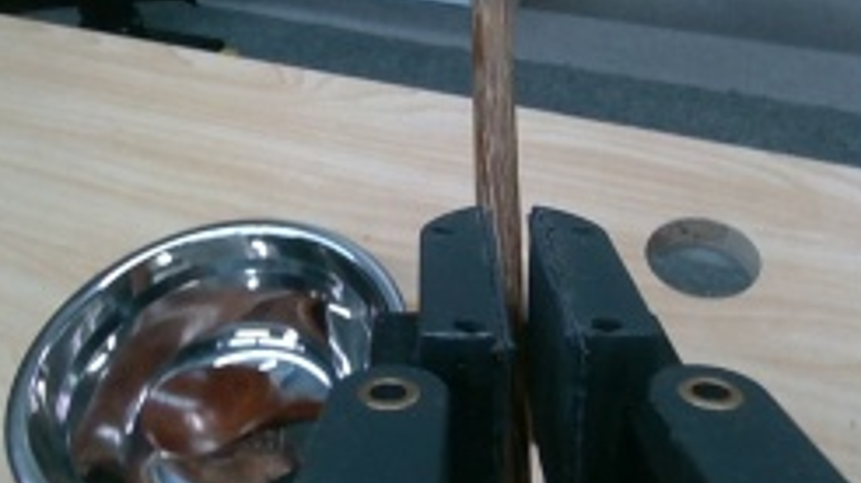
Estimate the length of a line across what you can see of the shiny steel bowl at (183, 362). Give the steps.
Actual size ≈ 13.3 cm
Edges: (16, 473), (381, 265)
Size in the image = √((381 - 16)² + (473 - 265)²) = 420 px
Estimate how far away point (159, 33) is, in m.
1.75
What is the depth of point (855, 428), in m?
0.28
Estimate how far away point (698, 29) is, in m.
1.59
